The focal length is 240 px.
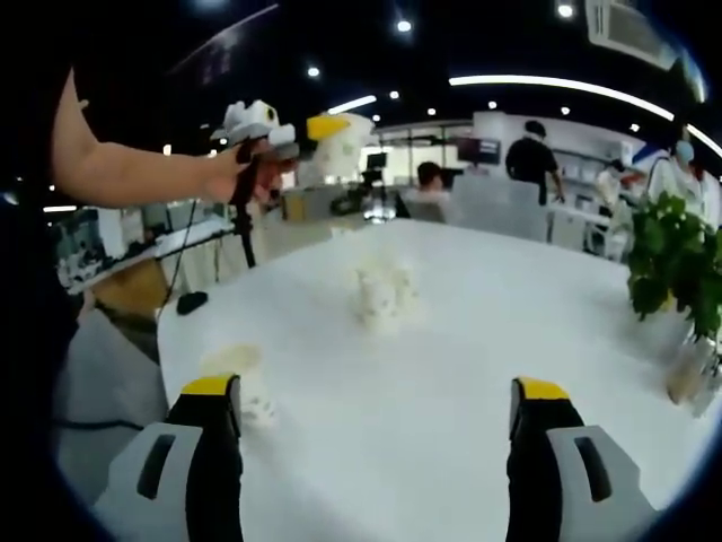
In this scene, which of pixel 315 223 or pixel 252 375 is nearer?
pixel 252 375

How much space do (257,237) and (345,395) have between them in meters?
5.095

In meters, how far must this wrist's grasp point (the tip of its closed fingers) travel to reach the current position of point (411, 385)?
0.182

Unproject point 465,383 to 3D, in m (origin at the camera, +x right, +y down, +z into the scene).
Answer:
(0.122, 0.142, 0.275)

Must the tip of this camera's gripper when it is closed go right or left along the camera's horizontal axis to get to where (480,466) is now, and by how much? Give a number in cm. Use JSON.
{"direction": "right", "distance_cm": 9.6}

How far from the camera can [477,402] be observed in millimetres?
243

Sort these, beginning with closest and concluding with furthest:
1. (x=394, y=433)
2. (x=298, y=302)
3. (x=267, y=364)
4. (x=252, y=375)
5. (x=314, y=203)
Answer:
(x=252, y=375) < (x=394, y=433) < (x=267, y=364) < (x=298, y=302) < (x=314, y=203)

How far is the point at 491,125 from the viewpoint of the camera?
3.847 metres

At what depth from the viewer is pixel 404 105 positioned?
440.2 cm

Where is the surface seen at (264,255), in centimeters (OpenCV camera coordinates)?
(-171.6, -30.7, 353.7)

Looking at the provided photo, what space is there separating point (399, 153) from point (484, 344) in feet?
20.636

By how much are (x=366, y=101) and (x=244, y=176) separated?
454.6 centimetres

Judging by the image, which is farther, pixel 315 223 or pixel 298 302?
pixel 315 223

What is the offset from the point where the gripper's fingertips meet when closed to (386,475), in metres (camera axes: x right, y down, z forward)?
(0.002, 0.138, 0.042)

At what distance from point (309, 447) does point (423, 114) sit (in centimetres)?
648.7

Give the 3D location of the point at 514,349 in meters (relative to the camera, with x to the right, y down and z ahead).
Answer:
(0.226, 0.118, 0.318)

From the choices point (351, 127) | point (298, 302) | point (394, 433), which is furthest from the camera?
point (298, 302)

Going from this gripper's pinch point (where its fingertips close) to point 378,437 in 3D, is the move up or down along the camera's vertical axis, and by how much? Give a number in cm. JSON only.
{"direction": "down", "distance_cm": 12.0}

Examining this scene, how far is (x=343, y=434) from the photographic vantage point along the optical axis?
8.65 inches

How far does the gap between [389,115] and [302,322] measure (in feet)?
21.117

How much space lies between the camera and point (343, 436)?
0.217m

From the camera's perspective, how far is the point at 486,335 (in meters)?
0.360

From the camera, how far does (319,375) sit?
30.6 centimetres

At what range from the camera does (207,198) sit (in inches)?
10.08

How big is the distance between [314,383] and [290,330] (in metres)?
0.140

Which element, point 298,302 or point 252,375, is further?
point 298,302

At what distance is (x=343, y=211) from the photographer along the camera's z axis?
601.9 cm
